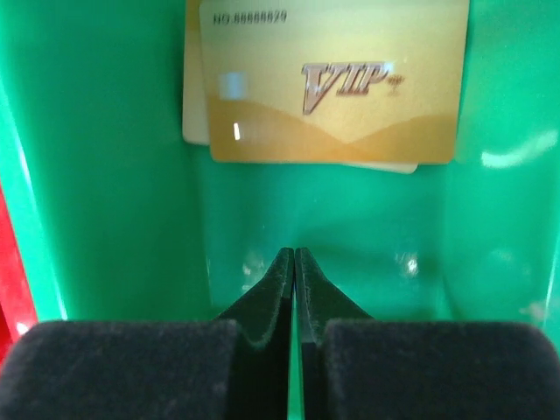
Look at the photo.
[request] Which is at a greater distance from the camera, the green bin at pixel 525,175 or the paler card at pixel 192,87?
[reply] the paler card
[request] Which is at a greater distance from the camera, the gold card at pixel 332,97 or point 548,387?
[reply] the gold card at pixel 332,97
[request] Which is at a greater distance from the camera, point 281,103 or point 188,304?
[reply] point 188,304
